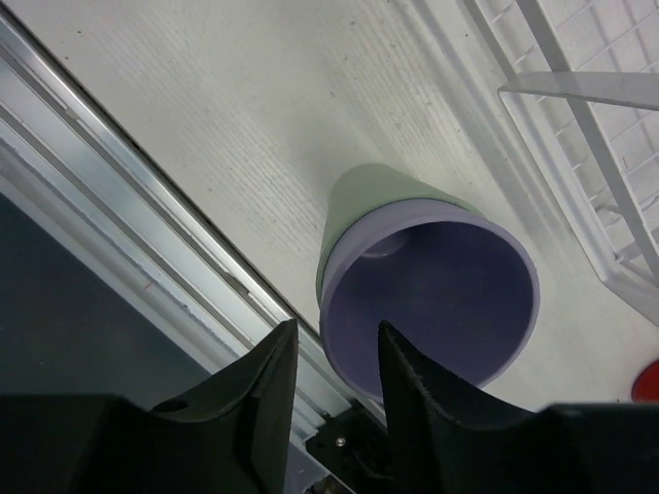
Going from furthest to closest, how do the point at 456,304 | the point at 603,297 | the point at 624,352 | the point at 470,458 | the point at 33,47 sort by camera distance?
the point at 624,352 → the point at 603,297 → the point at 33,47 → the point at 456,304 → the point at 470,458

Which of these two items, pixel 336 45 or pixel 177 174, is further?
pixel 177 174

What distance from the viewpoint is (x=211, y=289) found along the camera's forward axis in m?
0.319

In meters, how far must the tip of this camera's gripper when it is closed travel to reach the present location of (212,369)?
0.070

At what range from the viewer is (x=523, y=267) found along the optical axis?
0.505 feet

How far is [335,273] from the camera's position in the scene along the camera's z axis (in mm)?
148

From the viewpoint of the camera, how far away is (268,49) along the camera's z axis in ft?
0.830

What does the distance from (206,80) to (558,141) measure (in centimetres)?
25.1

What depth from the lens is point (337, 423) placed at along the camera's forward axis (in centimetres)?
39.7

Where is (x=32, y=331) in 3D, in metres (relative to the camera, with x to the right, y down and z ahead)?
(-0.248, 0.064, 0.325)

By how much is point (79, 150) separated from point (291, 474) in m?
0.342

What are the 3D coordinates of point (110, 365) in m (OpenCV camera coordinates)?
(-0.197, 0.098, 0.349)

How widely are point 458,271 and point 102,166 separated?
0.787ft

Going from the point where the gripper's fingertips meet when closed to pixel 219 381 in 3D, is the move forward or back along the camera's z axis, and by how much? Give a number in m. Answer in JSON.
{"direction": "back", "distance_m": 0.074}

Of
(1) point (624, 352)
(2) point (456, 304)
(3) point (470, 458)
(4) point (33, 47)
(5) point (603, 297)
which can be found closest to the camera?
(3) point (470, 458)

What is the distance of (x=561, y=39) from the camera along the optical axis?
266mm

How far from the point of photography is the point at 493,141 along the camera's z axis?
29.3 centimetres

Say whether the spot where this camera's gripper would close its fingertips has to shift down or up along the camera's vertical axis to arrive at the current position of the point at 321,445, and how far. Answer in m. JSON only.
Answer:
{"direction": "down", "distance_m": 0.165}

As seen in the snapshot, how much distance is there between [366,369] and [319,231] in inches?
6.06

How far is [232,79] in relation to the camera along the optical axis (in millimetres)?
259

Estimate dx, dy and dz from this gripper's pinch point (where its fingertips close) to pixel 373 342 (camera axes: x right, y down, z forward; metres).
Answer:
(0.019, 0.025, 0.047)

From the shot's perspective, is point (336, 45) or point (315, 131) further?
point (315, 131)

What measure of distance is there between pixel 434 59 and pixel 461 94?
0.031 metres

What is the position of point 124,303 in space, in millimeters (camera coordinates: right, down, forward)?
(-168, 39, 317)

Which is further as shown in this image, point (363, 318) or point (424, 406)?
point (363, 318)

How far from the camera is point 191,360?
34.6cm

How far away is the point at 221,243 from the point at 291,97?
118mm
